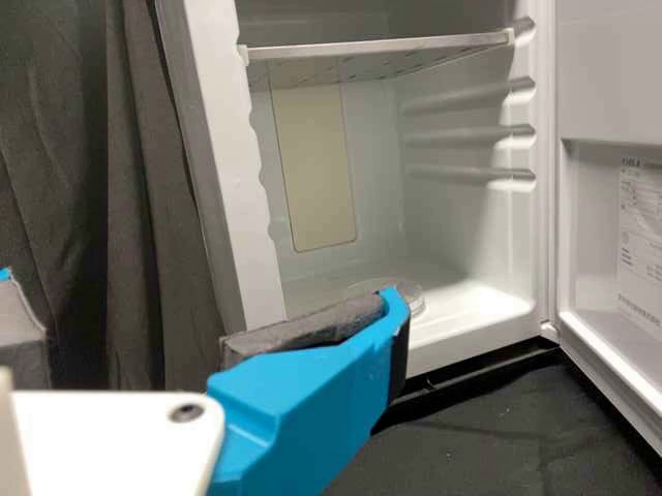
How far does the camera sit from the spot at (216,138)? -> In camera coordinates, the spot at (216,138) has a depth of 31 centimeters.
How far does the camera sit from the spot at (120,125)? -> In camera coordinates, the spot at (120,125) has a depth of 61 centimeters.
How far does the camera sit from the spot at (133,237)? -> In camera coordinates, the spot at (133,237) has a depth of 64 centimeters.
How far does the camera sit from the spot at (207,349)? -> In camera coordinates, the spot at (207,349) has a depth of 68 centimeters.
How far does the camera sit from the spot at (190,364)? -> In camera coordinates, the spot at (190,364) has a depth of 68 centimeters.
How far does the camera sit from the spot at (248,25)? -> In camera coordinates, the spot at (248,25) has a depth of 52 centimeters.
